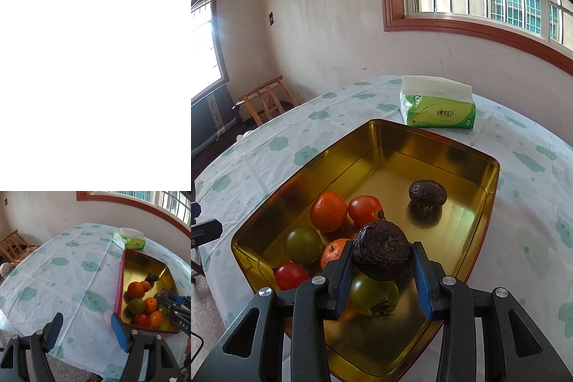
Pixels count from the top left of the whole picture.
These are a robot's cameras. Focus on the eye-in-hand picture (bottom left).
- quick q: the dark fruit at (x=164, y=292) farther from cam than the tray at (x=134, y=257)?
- no
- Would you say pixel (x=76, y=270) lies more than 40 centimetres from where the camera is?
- no
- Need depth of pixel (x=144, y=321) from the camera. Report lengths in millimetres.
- 151 millimetres
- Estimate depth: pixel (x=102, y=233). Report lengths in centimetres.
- 45 centimetres
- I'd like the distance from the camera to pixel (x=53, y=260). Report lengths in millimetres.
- 279 millimetres
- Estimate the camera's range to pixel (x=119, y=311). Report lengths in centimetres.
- 14 centimetres
